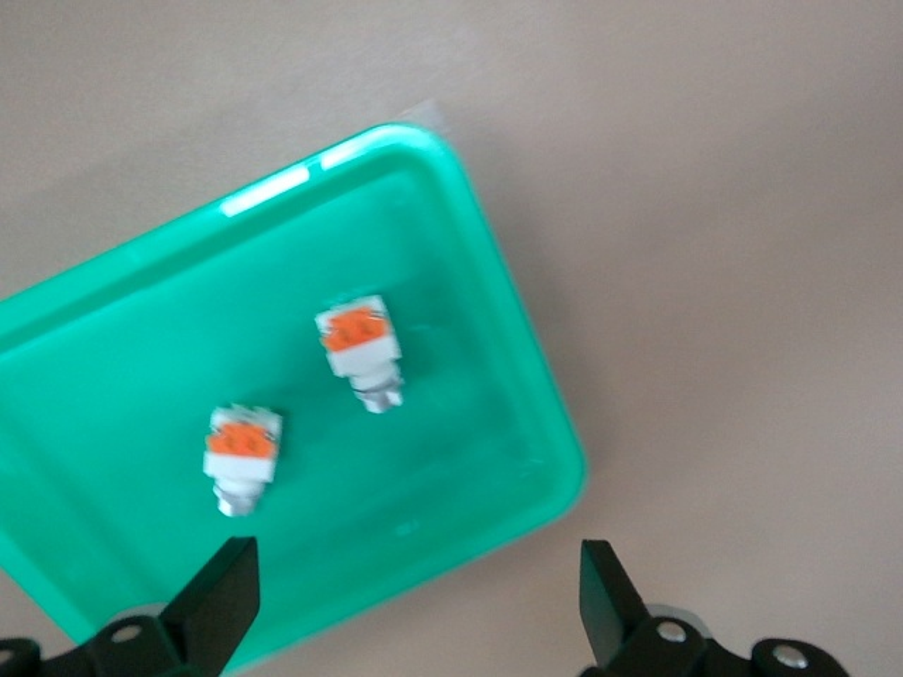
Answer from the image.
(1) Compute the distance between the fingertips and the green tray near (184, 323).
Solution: The gap is 22.1cm.
